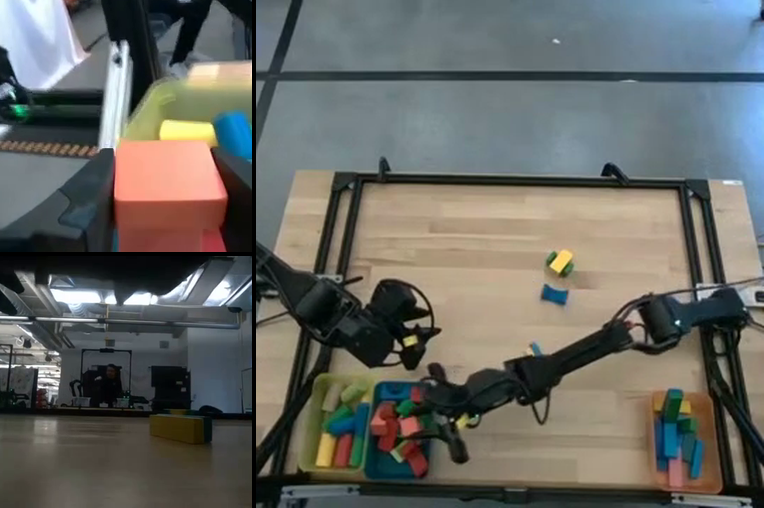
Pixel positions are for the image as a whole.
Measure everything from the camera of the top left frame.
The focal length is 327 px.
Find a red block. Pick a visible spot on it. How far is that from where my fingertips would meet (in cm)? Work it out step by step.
Where the fingertips would meet: at (157, 168), depth ≈ 10.9 cm
Red block: at (166, 194), depth ≈ 8.6 cm
Ahead = object depth - fingertip depth = 8.6 - 10.9 = -2.3 cm
Right of the fingertips ≈ 0.0 cm
Down from the fingertips ≈ 0.3 cm
Total distance = sqrt(ahead^2 + right^2 + down^2) = sqrt((-2.3)^2 + 0.0^2 + 0.3^2) = 2.3 cm
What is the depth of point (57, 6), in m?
2.770
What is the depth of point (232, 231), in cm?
8.4
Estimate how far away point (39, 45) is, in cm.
262.8
